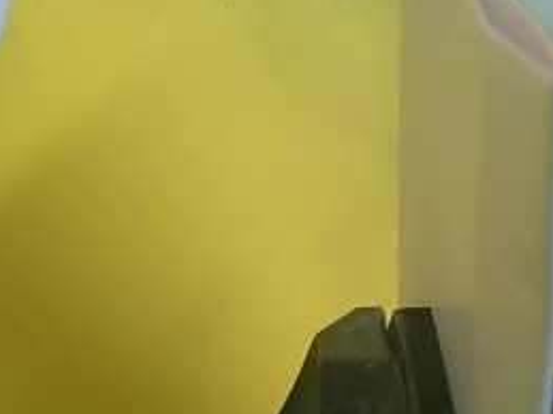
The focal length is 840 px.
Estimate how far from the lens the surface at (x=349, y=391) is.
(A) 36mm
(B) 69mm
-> (B) 69mm
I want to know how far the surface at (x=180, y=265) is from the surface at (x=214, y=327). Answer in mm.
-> 15mm.
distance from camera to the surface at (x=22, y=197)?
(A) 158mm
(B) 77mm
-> (A) 158mm
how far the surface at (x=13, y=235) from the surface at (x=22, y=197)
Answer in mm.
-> 9mm.
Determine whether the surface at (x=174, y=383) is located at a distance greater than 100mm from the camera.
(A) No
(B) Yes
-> (B) Yes
